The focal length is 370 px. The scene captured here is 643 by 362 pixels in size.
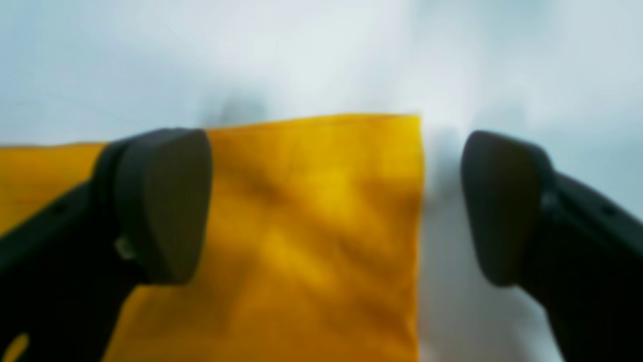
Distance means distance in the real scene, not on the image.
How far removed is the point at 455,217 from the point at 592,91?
0.067 metres

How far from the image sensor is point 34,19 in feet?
0.540

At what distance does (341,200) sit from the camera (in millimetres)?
134

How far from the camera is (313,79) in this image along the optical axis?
0.470ft

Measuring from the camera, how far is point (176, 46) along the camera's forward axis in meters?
0.154

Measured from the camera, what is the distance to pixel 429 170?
13.5 centimetres

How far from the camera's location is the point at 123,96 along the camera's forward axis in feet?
0.513

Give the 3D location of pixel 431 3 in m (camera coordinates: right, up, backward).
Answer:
(0.042, 0.068, -0.138)

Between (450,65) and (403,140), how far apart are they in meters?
0.034

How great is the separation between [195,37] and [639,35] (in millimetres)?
168

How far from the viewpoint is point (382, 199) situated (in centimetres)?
13.3

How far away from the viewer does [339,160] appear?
135mm

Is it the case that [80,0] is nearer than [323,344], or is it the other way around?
[323,344]

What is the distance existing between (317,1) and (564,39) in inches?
3.68

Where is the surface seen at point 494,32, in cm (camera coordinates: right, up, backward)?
(6.5, 5.5, -13.4)

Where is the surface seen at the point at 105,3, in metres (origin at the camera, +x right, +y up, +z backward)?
(-0.093, 0.076, -0.160)

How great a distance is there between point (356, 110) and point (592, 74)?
3.39 inches

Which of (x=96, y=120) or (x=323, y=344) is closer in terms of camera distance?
(x=323, y=344)

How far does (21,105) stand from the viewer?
0.164m

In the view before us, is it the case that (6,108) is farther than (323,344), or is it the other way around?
(6,108)
